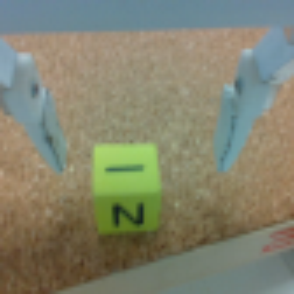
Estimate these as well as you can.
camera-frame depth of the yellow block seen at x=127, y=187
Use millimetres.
~186 millimetres.

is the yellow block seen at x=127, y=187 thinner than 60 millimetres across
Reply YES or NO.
YES.

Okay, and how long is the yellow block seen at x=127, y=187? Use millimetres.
~49 millimetres.

